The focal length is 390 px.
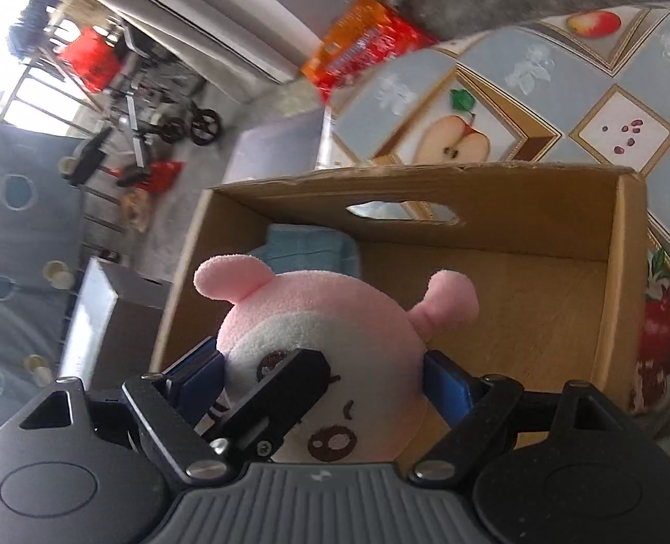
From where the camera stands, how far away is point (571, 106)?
0.263 meters

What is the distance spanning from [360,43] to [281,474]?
150.6 cm

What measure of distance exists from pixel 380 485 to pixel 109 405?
65mm

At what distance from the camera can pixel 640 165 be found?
0.217 m

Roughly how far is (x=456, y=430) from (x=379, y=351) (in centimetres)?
4.9

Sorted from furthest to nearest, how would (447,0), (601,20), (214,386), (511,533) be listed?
(447,0)
(601,20)
(214,386)
(511,533)

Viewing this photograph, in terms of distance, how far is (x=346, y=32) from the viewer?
49.87 inches

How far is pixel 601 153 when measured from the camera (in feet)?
0.790

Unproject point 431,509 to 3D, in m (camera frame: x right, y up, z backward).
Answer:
(0.015, -0.036, -0.050)

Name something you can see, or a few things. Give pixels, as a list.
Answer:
- cardboard box [549,282]

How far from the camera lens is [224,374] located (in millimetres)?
119

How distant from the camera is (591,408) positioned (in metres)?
0.077

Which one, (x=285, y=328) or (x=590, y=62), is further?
(x=590, y=62)

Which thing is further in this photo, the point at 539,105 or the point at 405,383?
the point at 539,105

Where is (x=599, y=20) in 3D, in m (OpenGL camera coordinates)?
(0.262, 0.251, -0.256)

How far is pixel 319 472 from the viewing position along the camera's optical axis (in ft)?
0.196

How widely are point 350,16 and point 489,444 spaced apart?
5.154 ft

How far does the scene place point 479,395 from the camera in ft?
0.303
